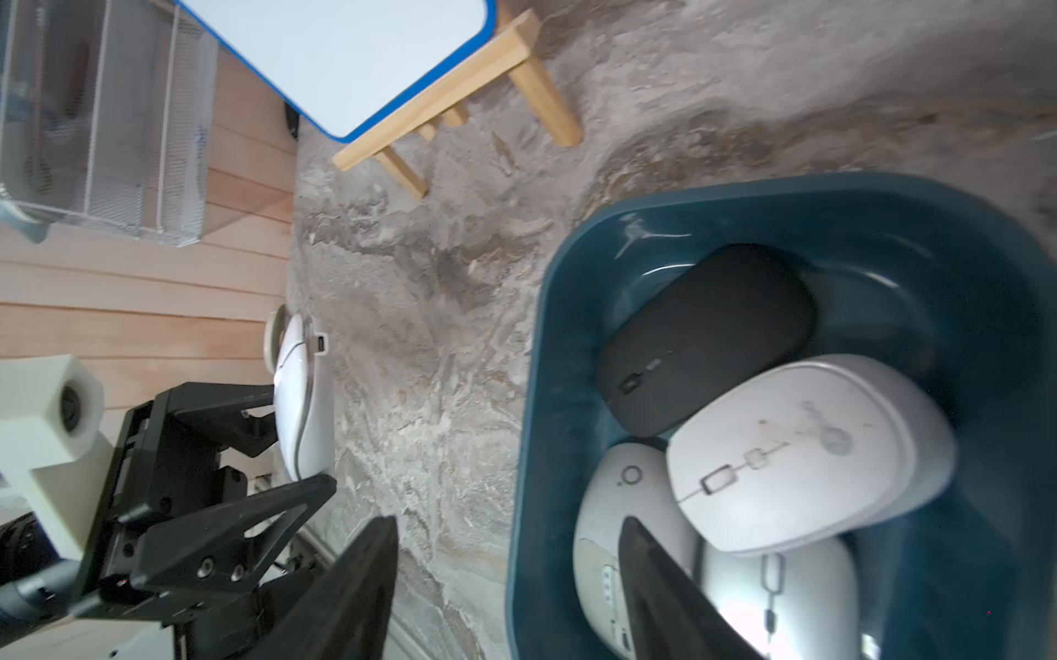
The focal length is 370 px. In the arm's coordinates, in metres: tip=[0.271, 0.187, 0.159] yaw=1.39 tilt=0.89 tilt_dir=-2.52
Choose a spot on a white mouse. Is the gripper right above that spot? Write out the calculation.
White mouse: pixel (629, 489)
Spot straight below the gripper: (667, 456)
Offset right in the picture ≈ -0.022 m
Offset up in the picture ≈ -0.019 m
Picture right, in the arm's axes = (cos(yaw), sin(yaw)) = (cos(1.39), sin(1.39)) = (0.180, 0.984)
Picture up, in the arm's axes = (-sin(yaw), cos(yaw)) = (-0.984, 0.180)
Move = offset right * picture right + offset up * picture up = -0.022 * (0.180, 0.984) + (-0.019) * (-0.984, 0.180) = (0.015, -0.025) m
Goal = tip + move = (0.271, 0.187) + (0.015, -0.025) = (0.286, 0.162) m
Distance to move = sqrt(0.015^2 + (-0.025)^2) = 0.029 m
Lined up (within 0.02 m)? 0.029 >= 0.02, so no
